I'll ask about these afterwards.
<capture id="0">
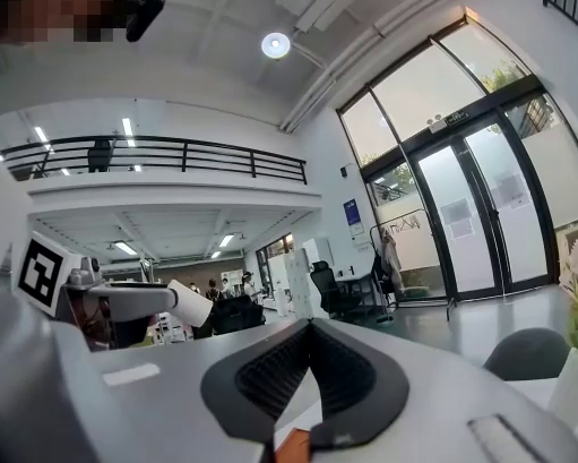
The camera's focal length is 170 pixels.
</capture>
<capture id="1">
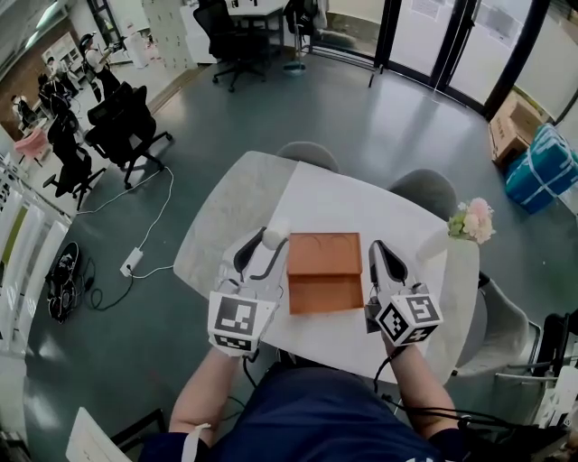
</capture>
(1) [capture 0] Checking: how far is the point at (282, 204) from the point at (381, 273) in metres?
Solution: 2.0 m
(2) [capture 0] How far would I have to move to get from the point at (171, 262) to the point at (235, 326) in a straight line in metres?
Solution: It comes to 5.2 m.
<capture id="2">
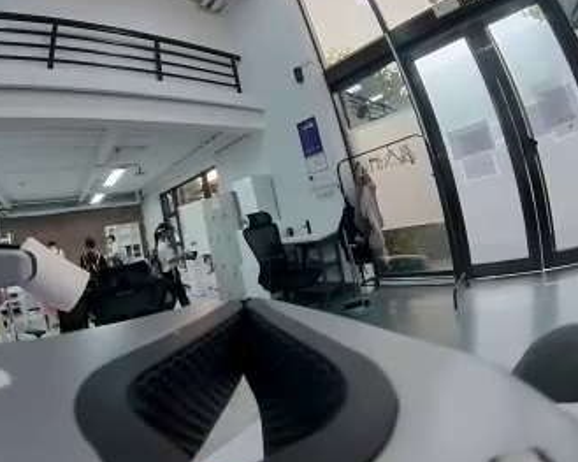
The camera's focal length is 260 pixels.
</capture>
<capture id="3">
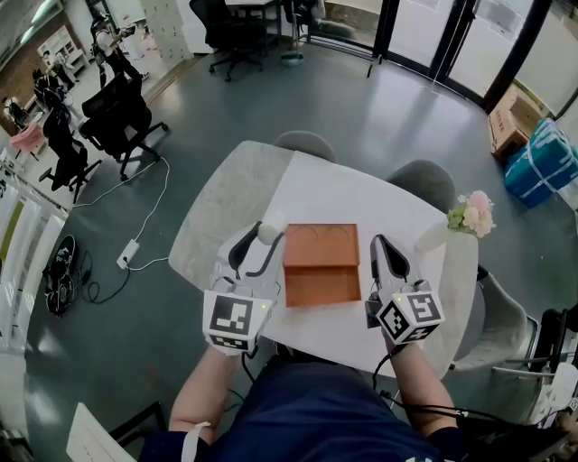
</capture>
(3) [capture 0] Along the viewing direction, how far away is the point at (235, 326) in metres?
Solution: The point at (235, 326) sits about 1.5 m away.
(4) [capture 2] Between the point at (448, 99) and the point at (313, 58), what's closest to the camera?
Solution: The point at (448, 99), by the look of it.
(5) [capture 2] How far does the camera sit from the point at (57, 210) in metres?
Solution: Somewhere near 4.1 m.
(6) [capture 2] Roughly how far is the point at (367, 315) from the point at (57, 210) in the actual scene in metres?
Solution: Best guess: 5.7 m.
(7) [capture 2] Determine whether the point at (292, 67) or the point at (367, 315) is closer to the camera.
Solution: It looks like the point at (367, 315) is nearer.
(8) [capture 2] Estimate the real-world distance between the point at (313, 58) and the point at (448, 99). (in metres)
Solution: Approximately 1.6 m.
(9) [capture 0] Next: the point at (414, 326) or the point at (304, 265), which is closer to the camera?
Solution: The point at (414, 326), I think.
